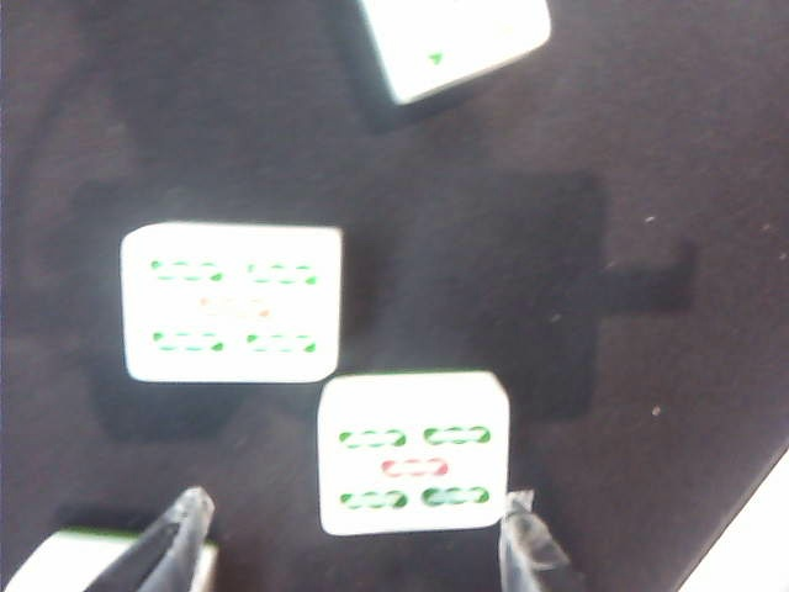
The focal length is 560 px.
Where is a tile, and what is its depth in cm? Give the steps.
Pixel: (413, 453)
Edges: (317, 456), (508, 449)
Apparent size = sqrt((508 - 317)^2 + (456 - 449)^2) = 191 px
Actual size ≈ 4.6 cm
Depth = focal length * actual size / apparent size = 560 * 4.6 / 191 = 13.5 cm
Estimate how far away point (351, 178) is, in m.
0.140
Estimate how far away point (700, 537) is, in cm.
17.0
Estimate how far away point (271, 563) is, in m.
0.160
